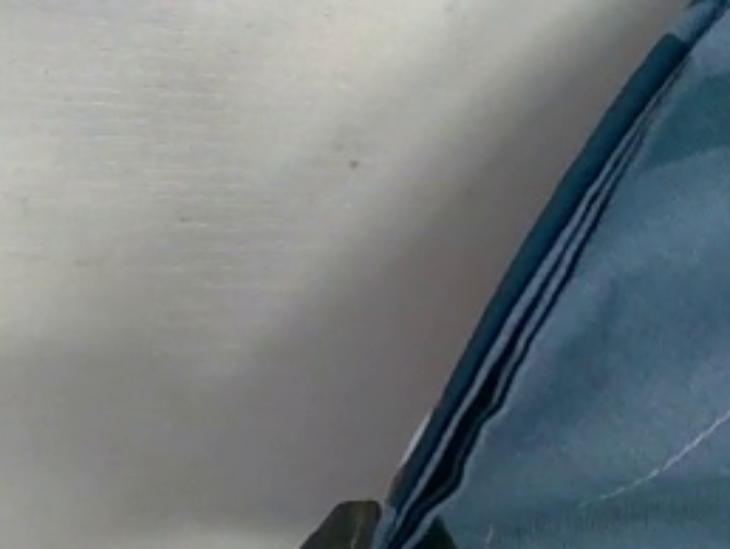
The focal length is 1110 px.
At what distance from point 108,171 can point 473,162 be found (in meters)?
0.053

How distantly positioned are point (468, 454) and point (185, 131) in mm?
58

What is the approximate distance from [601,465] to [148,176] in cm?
7.8

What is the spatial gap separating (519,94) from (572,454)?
0.177ft

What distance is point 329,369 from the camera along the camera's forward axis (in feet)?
0.557

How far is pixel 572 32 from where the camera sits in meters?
0.166

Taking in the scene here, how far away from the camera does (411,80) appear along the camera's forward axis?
6.32 inches

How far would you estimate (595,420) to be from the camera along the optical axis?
164mm

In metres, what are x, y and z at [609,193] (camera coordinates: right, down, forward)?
(0.035, -0.011, 0.160)

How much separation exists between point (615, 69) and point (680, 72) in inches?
0.49

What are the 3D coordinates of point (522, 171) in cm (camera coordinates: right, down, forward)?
(2.4, -1.5, 17.0)

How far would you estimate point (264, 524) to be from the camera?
17.4 centimetres

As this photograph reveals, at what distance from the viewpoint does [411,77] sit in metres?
0.161

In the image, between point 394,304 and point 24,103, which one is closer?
point 24,103

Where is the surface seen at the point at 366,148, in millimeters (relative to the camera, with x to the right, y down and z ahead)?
(0, -18, 161)

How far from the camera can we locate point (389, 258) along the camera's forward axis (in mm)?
167

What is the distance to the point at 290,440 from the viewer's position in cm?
17.1

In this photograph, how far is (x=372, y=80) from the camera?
0.159 meters

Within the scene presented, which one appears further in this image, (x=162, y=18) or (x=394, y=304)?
(x=394, y=304)

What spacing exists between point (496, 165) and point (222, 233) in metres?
0.042
